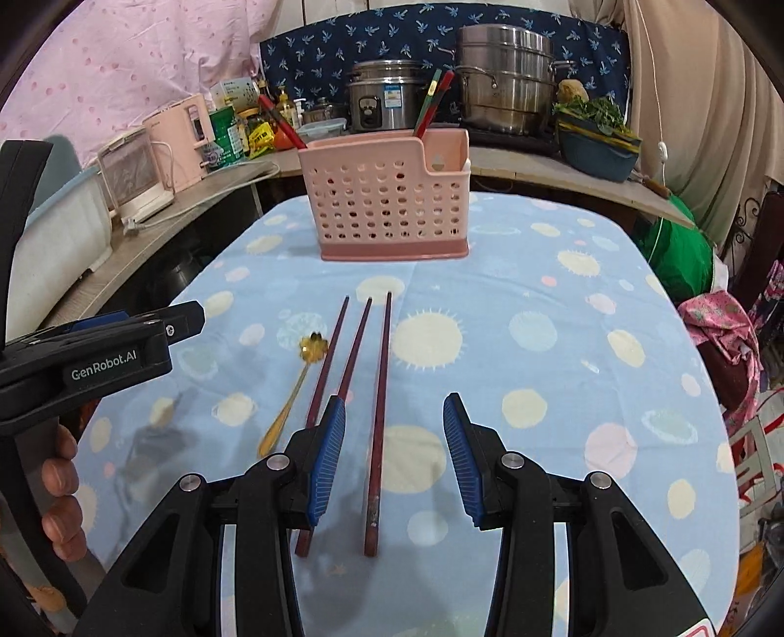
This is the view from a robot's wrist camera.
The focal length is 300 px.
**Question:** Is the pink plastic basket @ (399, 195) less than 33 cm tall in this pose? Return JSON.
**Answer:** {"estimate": true}

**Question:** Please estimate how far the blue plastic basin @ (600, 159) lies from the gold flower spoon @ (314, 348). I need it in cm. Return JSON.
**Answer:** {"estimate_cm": 73.1}

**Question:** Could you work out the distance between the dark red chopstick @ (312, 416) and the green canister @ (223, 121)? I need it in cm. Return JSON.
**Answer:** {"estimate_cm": 88.6}

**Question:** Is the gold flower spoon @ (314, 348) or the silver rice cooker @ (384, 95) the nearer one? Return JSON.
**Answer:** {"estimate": "gold flower spoon"}

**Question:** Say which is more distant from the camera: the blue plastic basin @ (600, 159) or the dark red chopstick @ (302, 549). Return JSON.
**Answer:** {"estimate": "blue plastic basin"}

